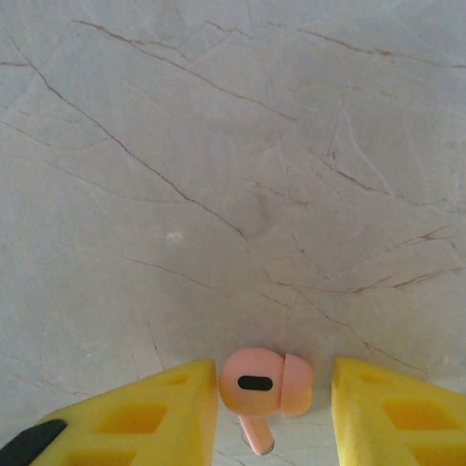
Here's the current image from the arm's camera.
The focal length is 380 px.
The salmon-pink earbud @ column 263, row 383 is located 0.010 meters from the end effector's fingertips.
